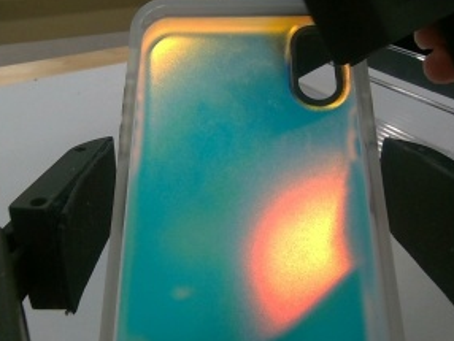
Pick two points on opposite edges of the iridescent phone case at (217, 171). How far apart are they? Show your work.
Physical size ≈ 6.6 cm
Opposite edges: (119, 171), (377, 171)
Size in pixels = 377 - 119 = 258 px
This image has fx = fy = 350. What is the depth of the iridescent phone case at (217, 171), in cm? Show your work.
Distance = focal length × physical size / size in pixels = 350 × 6.6 / 258 = 9.0 cm
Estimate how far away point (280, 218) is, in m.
0.09
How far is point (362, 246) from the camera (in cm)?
8.3
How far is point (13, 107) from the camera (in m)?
0.31
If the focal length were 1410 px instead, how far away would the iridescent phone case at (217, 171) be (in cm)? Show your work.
Distance = focal length × physical size / size in pixels = 1410 × 6.6 / 258 = 36.1 cm
